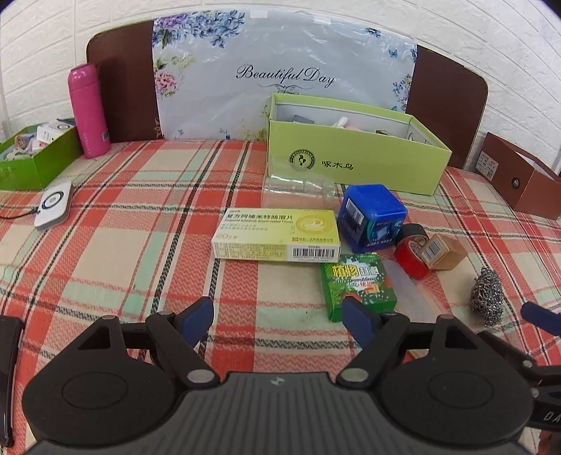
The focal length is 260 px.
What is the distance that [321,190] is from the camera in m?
0.350

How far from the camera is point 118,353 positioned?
0.061 meters

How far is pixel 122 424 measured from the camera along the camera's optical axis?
36 millimetres

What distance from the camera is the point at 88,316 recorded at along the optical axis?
18.7cm

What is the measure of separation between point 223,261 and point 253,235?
4.2 centimetres

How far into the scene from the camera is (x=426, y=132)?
1.236 feet

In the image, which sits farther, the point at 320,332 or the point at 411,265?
the point at 411,265

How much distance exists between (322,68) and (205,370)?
471 millimetres

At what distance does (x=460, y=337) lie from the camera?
0.070 metres

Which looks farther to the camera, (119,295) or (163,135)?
(163,135)

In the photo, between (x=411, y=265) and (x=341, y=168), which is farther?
(x=341, y=168)

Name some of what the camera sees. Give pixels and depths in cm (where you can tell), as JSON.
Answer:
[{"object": "brown box", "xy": [521, 181]}, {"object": "gold box", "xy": [444, 251], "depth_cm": 21.9}, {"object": "clear cup", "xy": [298, 190]}, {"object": "steel scourer", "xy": [487, 292], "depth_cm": 20.3}, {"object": "light green open box", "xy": [357, 153], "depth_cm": 33.2}, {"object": "yellow medicine box", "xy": [277, 239], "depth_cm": 23.7}]

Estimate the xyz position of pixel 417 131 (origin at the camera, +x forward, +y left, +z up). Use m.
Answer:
(0.407, -0.261, 0.197)

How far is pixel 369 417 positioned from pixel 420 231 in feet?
0.901

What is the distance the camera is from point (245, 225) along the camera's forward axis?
259 mm

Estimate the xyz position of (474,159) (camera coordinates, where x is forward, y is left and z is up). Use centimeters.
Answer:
(50.3, -50.3, 19.8)

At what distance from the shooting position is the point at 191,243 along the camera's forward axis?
0.878ft

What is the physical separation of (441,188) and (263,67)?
1.254 feet
